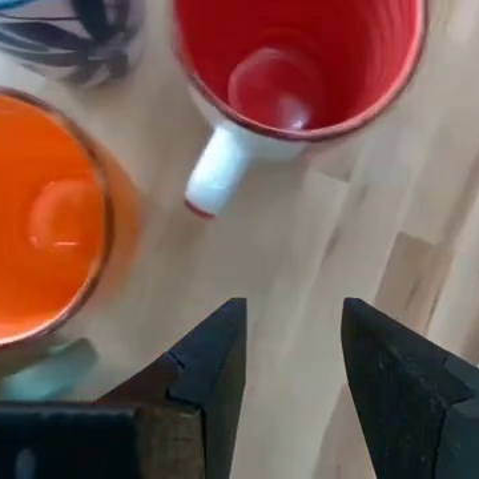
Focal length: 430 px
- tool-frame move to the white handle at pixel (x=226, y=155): left 22 millimetres, up 33 millimetres, forward 53 millimetres
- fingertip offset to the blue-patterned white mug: left 81 millimetres, up 73 millimetres, forward 81 millimetres
